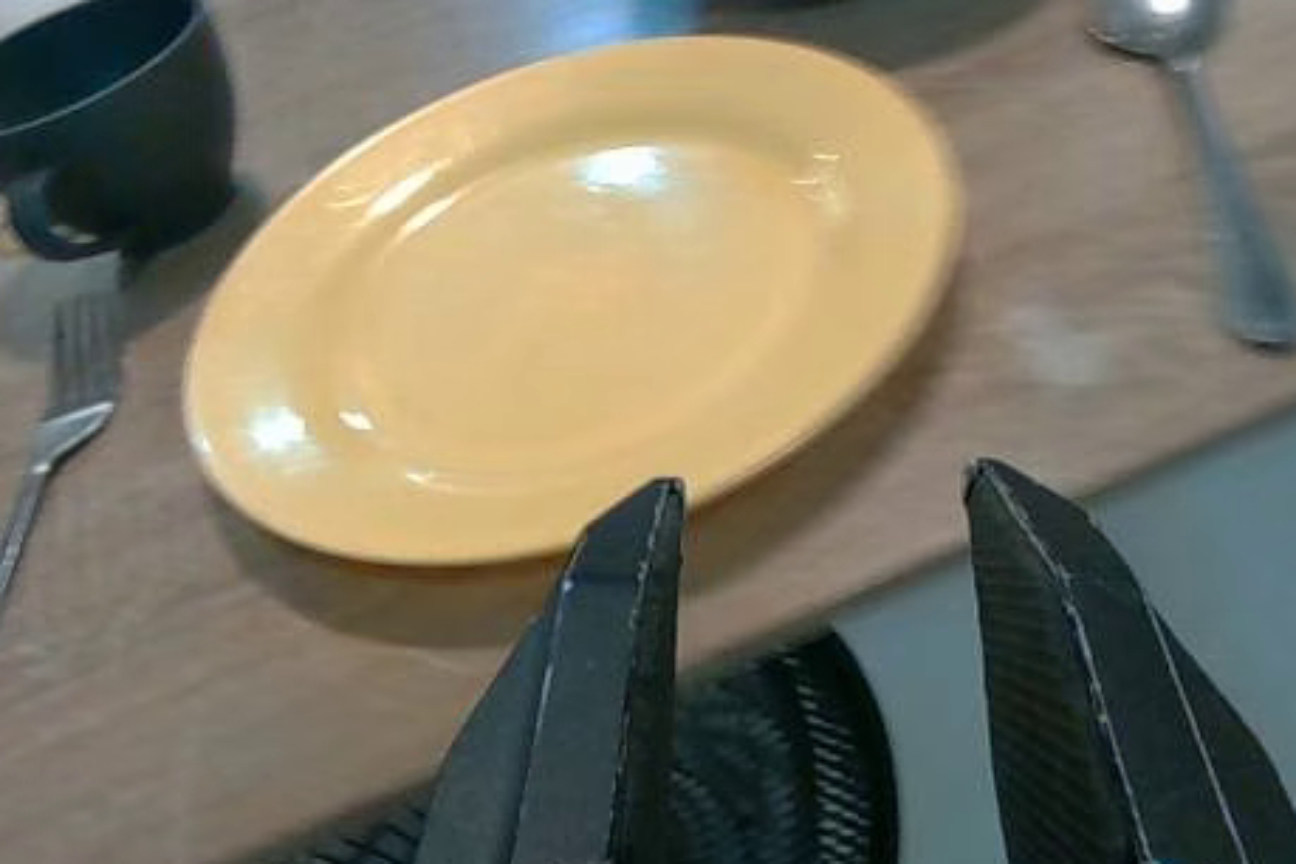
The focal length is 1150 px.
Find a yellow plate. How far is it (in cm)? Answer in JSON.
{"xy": [571, 292], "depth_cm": 31.2}
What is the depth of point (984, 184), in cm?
30.8
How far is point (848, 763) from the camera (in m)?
0.510
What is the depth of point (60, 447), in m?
0.316
